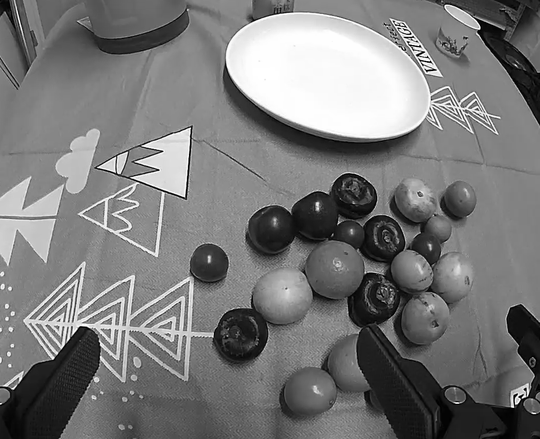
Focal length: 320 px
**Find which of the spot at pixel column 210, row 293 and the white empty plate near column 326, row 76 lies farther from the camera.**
The white empty plate near column 326, row 76 is farther.

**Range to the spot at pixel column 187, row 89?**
Roughly 358 millimeters.

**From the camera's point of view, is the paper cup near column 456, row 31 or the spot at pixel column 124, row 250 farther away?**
The paper cup near column 456, row 31 is the more distant one.

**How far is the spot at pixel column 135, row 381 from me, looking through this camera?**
I'd say 216 millimeters.

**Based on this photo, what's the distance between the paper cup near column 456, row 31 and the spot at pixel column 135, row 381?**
Approximately 659 millimeters.

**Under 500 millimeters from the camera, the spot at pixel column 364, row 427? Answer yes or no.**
yes

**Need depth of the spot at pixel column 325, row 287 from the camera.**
About 234 millimeters.

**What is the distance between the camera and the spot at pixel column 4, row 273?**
Looks like 237 millimeters.

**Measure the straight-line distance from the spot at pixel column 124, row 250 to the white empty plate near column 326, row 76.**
314 millimeters or so.

